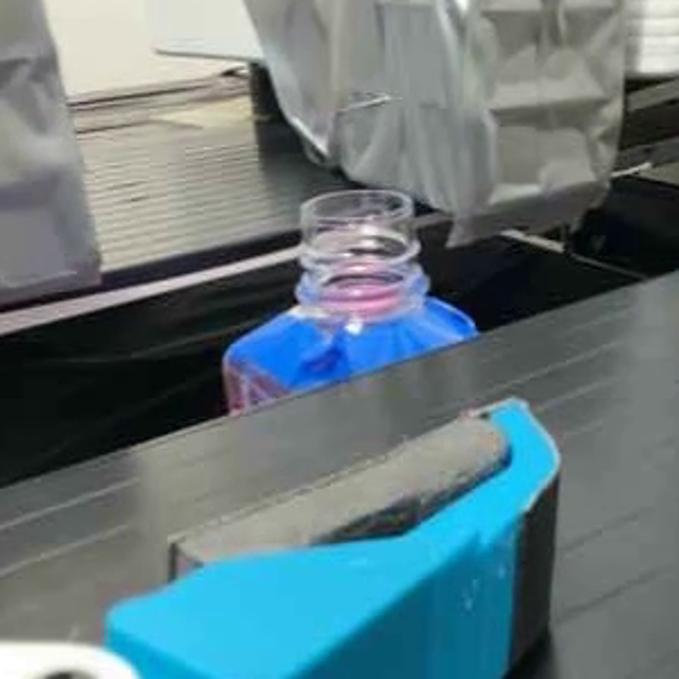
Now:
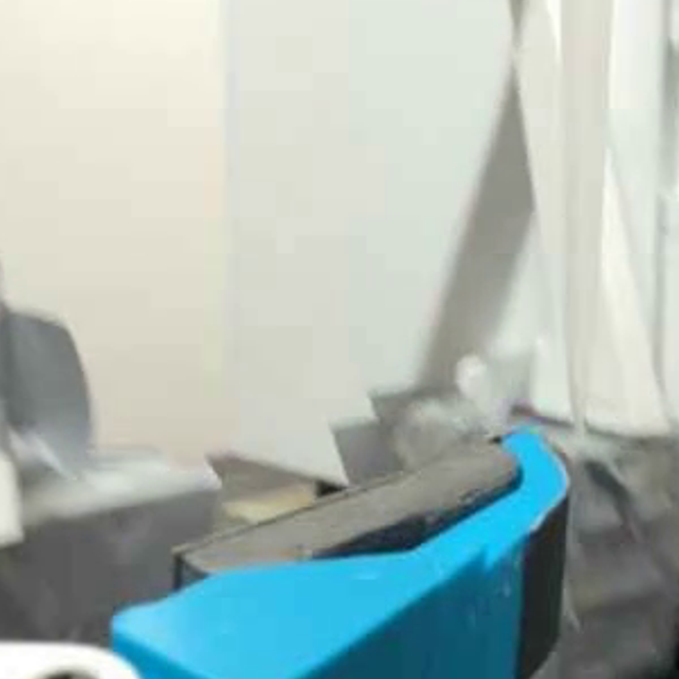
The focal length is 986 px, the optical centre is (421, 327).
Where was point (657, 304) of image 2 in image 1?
out of view
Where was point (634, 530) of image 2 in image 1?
[560, 19]
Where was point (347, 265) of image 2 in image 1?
out of view
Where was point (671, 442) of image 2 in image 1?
out of view
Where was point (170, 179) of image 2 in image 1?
out of view
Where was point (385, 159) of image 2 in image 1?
out of view
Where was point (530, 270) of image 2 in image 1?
out of view
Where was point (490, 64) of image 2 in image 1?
out of view
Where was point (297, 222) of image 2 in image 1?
out of view
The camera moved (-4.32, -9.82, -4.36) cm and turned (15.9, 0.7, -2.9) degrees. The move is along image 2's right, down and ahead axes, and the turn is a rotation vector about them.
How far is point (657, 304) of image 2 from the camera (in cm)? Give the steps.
Same point in image 1: out of view, so can't triangulate
Estimated depth ≈ 48.6 cm
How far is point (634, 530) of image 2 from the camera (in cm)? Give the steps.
Same point in image 1: (560, 19)
Lens distortion: small
Corrected for the turn = (560, 19) rotated by (-15.9, -0.7, 2.9) degrees = (550, 309)
Disparity in y = 309 - 530 = -221 px
Pixels from centre = 309 - 327 = -18 px
Depth = (focal length × move down - pixels from centre × move ahead) / disparity = (986 × (-9.82) - (-18) × (-4.36)) / (-221) = (-9682.52 - 78.48) / (-221) = -9761 / (-221) = 44.2 cm
